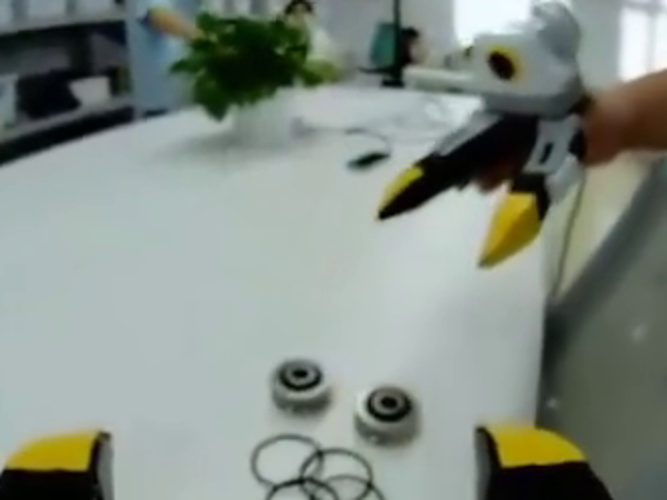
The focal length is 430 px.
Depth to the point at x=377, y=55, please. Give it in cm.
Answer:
Estimated at 208.3 cm.
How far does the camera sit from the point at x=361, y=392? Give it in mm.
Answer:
It's about 299 mm away.
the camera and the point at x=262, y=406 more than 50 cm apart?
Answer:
No.
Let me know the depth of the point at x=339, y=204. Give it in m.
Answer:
About 0.622 m.
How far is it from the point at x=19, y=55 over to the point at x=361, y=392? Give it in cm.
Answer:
281.3 cm or so.
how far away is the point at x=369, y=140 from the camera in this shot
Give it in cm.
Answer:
About 100.1 cm from the camera.
